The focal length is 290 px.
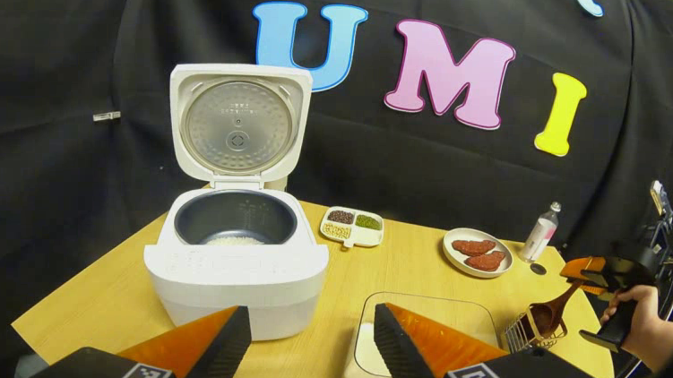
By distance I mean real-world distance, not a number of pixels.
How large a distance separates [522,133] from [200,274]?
905mm

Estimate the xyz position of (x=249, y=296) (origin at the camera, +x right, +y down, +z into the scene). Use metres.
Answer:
(-0.097, 0.142, 0.297)

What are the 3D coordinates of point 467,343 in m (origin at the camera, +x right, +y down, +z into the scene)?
(0.057, 0.074, 0.095)

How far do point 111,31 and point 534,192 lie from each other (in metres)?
1.558

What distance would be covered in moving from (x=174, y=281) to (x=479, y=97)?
85.0 cm

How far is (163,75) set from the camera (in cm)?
76.5

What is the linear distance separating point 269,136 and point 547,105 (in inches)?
32.33

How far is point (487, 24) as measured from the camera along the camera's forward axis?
23.90 inches

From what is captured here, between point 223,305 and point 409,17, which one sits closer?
point 223,305

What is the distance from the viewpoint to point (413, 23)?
2.133 feet

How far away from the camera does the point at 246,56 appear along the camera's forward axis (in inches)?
29.46

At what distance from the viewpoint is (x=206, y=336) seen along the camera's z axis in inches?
4.04

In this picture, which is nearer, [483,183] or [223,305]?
[223,305]

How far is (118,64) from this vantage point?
67.7 centimetres

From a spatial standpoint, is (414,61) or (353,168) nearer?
(414,61)

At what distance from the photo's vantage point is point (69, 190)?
636 millimetres

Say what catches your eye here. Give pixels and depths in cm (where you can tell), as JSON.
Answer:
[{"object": "white rice cooker", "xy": [237, 272], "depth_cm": 29.4}, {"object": "wire chopstick holder", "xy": [528, 332]}]

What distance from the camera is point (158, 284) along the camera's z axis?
273mm
